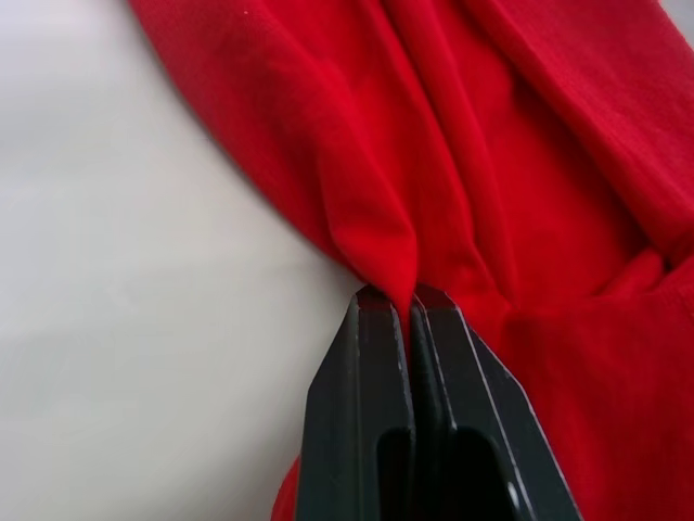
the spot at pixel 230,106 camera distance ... 95 mm.
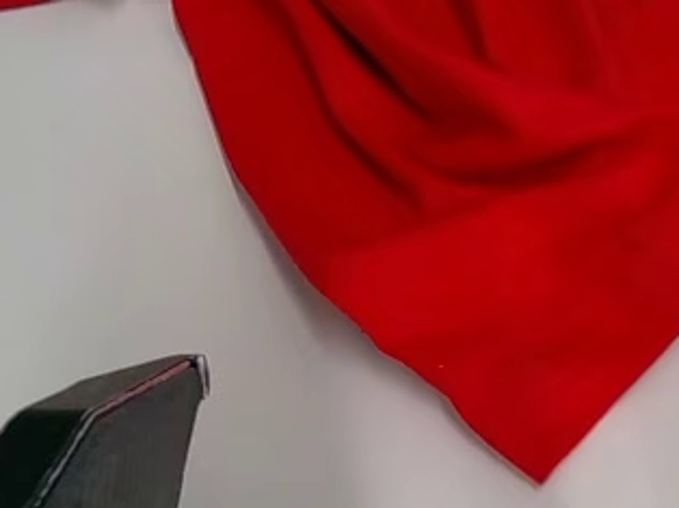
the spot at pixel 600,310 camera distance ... 206 mm.
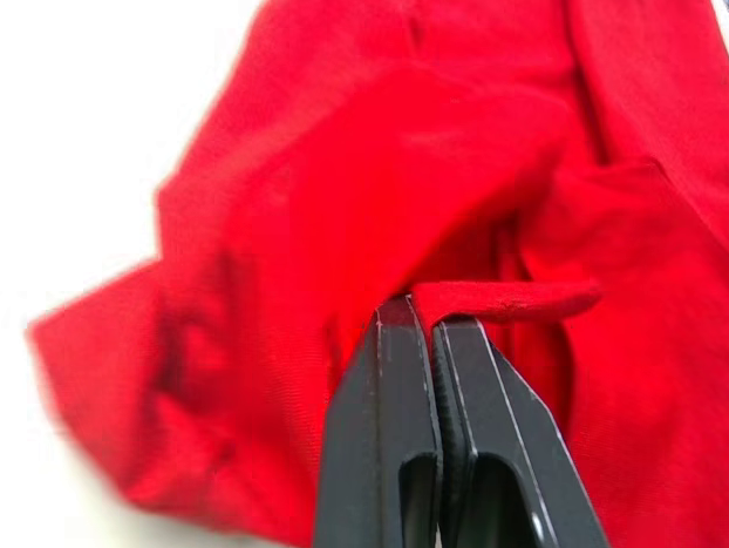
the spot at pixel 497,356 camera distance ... 68 mm.
